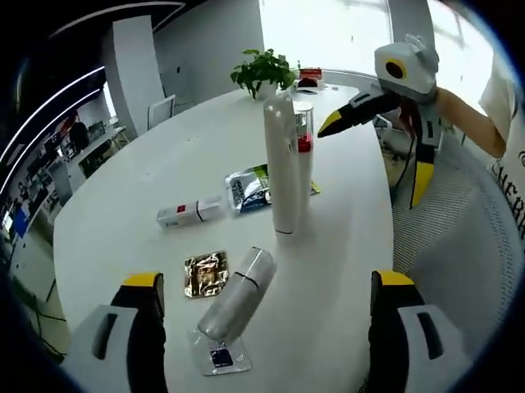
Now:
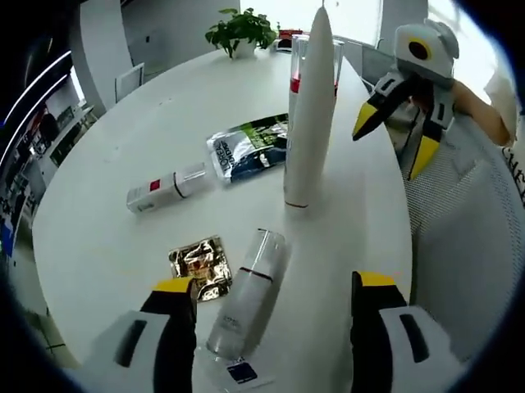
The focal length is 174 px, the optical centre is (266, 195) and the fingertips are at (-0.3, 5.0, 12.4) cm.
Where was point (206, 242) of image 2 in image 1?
[214, 255]
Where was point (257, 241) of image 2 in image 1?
[251, 256]
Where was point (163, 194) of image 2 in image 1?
[187, 216]
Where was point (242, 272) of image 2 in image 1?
[235, 275]
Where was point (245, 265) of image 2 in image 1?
[239, 271]
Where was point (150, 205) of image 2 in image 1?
[175, 223]
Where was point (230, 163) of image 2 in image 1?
[242, 198]
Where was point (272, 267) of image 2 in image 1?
[259, 275]
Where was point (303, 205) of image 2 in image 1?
[287, 231]
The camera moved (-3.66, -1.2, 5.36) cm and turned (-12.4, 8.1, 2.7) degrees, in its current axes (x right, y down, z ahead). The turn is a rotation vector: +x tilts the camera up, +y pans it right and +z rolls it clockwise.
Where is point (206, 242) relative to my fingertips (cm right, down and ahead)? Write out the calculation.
Same point in image 1: (214, 255)
Lens distortion: too large to triangulate
Depth ≈ 17.3 cm
Right of the camera ≈ -6.4 cm
Down from the camera ≈ 5.0 cm
From the fingertips = (right, down, depth) - fingertips = (-6.4, 5.0, 17.3) - (-0.3, 5.0, 12.4) = (-6.1, 0.0, 4.9) cm
Would closing now pinch that exact spot? no
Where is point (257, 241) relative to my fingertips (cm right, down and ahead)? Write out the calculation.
Same point in image 1: (251, 256)
Lens distortion: small
With the camera's turn undone = (251, 256) rotated by (12.4, -8.1, -2.7) degrees = (229, 218)
Disparity in x = 229 - 257 = -28 px
Pixels from centre = 229 - 266 = -37 px
Depth = (focal length * move right - pixels from centre * move ahead) / disparity = (174 * (-3.66) - (-37) * 5.36) / (-28) = (-636.84 - (-198.32)) / (-28) = -438.52 / (-28) = 15.7 cm
Right of the camera = (x - centre x) * depth / focal length = (257 - 266) * 15.7 / 174 = -0.8 cm
Down from the camera = (y - centre y) * depth / focal length = (241 - 195) * 15.7 / 174 = 4.2 cm
From the fingertips = (right, down, depth) - fingertips = (-0.8, 4.2, 15.7) - (-0.3, 5.0, 12.4) = (-0.5, -0.8, 3.3) cm
Would closing now pinch that exact spot? no
